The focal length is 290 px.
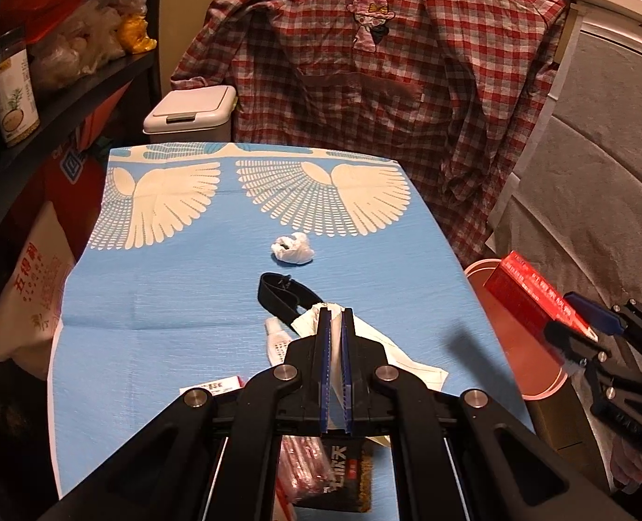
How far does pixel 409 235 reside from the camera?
36.5cm

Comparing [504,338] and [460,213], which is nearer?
[504,338]

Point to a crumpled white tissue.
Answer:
(400, 362)

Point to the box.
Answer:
(533, 298)

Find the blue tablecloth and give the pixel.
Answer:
[173, 295]

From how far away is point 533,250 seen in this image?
0.44 meters

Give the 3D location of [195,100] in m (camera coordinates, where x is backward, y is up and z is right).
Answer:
(-0.536, 0.357, -0.293)

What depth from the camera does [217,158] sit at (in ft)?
1.29

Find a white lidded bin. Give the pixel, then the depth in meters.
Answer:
(192,116), 0.484 meters

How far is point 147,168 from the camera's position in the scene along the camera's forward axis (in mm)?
358

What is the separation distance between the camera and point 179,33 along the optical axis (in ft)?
1.60

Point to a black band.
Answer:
(285,298)

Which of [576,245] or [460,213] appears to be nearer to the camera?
[576,245]

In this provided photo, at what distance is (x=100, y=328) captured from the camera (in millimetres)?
220

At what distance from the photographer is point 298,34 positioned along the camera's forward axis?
513mm

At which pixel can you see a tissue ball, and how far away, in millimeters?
(292, 249), 300 millimeters

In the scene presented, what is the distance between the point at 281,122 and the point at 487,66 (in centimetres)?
55.1

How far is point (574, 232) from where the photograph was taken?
0.35 meters

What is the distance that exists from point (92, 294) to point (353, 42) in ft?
2.25

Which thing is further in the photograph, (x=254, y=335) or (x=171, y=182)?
(x=171, y=182)

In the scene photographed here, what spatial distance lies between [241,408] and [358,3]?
0.72 m

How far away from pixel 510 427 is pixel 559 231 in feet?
1.67

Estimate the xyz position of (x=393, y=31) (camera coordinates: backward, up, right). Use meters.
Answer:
(-0.459, 0.491, 0.149)
